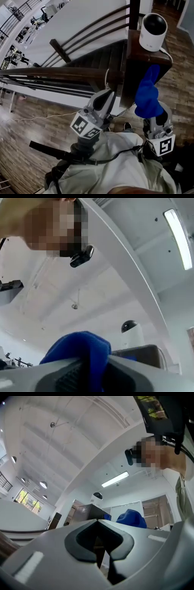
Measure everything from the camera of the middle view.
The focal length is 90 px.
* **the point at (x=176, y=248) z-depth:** 2.0 m.
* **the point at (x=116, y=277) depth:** 2.7 m.
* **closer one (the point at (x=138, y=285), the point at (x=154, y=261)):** The point at (x=138, y=285).
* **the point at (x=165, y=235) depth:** 1.8 m.
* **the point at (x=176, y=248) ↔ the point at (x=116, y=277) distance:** 1.9 m.
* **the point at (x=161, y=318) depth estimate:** 1.4 m.
